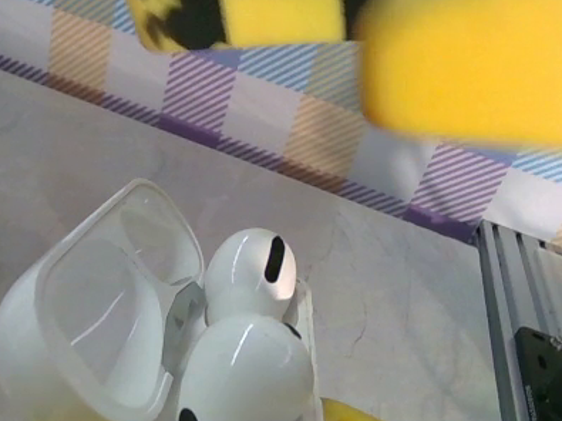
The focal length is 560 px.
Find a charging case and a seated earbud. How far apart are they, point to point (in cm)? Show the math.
Charging case: pixel (97, 329), depth: about 6.3 cm
Seated earbud: pixel (248, 371), depth: about 6.0 cm
Gap across the image: about 1.7 cm
Depth gap = 6.3 - 6.0 = 0.3 cm
Total distance = sqrt(gap across the image^2 + depth gap^2) = sqrt(1.7^2 + 0.3^2) = 1.7 cm
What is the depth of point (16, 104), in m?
0.649
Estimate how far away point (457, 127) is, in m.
0.066
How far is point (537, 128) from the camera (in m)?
0.065
